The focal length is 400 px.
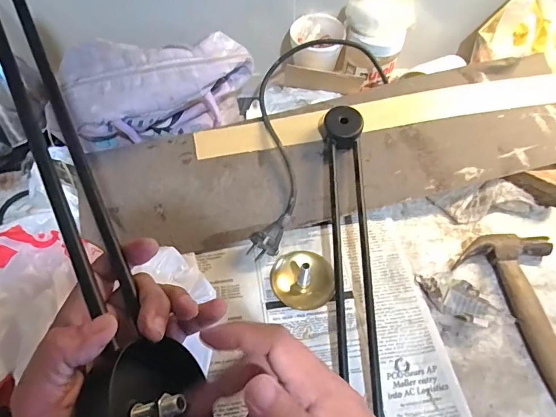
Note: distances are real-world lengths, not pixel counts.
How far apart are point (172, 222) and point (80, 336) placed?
0.896ft

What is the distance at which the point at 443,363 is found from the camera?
0.396 metres

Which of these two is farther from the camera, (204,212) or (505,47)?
(505,47)

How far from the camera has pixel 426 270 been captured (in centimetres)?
46.3

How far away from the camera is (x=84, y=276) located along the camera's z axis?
23.3 cm

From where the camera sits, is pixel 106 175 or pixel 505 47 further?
pixel 505 47

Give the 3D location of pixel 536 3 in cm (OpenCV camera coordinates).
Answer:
(36.3, -28.8, 56.7)

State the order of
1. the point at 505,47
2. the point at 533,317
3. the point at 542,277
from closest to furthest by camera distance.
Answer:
the point at 533,317 < the point at 542,277 < the point at 505,47

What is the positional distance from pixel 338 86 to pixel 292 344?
0.452m

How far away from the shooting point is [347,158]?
1.658 feet

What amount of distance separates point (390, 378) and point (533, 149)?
33.7 centimetres

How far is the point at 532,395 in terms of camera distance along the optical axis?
389 mm

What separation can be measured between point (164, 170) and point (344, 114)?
0.760 feet

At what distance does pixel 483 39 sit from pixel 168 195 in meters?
0.497

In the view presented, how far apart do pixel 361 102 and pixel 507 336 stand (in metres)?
0.322

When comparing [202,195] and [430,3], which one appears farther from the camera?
[430,3]

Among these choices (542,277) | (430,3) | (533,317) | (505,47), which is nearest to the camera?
(533,317)

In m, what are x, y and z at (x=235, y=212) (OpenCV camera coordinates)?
(-0.051, 0.005, 0.480)

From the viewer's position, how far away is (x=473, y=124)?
0.515 metres

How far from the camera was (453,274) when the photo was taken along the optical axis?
1.525 feet

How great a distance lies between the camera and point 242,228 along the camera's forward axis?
18.62 inches

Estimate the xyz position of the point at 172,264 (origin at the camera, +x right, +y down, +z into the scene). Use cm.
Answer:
(-11.0, 5.9, 42.4)

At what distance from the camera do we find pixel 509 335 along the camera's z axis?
0.421 meters
